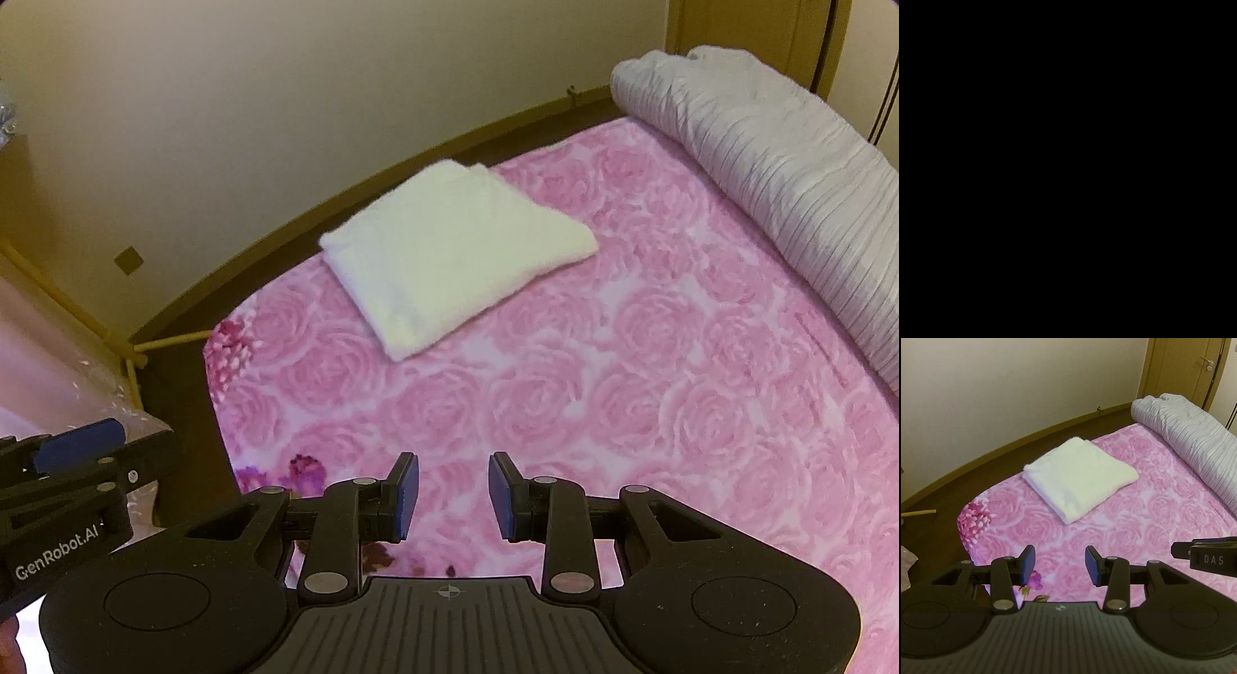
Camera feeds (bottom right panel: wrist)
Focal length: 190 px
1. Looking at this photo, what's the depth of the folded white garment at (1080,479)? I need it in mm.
The camera is 588 millimetres from the folded white garment at (1080,479).
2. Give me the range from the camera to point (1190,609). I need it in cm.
Maybe 5.1 centimetres.
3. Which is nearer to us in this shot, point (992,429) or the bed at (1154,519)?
The bed at (1154,519) is the nearer one.
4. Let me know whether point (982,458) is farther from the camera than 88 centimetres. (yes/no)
Yes.
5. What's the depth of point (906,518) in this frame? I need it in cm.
The camera is 108.2 centimetres from point (906,518).
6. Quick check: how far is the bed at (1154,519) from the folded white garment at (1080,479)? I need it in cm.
Somewhere around 27.7 centimetres.
